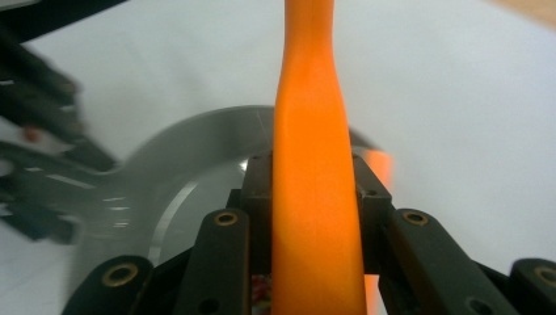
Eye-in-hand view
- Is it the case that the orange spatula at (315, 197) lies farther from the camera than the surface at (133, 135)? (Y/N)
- N.
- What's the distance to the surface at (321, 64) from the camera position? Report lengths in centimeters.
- 9.4 cm.
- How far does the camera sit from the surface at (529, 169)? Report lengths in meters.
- 0.181 m.
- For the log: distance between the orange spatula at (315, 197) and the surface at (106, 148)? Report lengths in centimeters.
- 19.8 cm.
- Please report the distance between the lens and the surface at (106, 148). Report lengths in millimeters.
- 216 mm.
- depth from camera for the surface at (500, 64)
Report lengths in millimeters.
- 226 mm.
